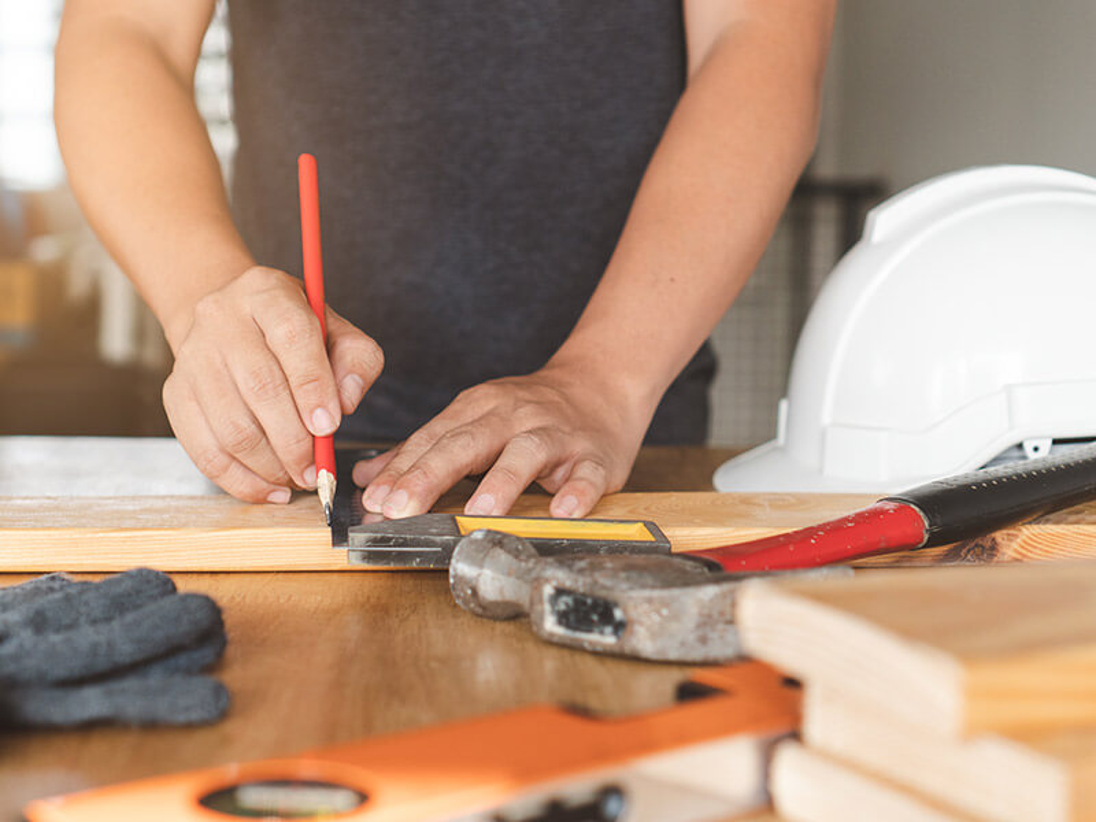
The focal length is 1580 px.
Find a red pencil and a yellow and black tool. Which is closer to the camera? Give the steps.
Red pencil: pixel (317, 307), depth ~ 75.8 cm
Yellow and black tool: pixel (536, 530), depth ~ 67.9 cm
Compare the depths: 67.9 < 75.8
Answer: yellow and black tool
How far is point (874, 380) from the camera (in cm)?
86.8
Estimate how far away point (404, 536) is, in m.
0.668
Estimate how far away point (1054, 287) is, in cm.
83.9
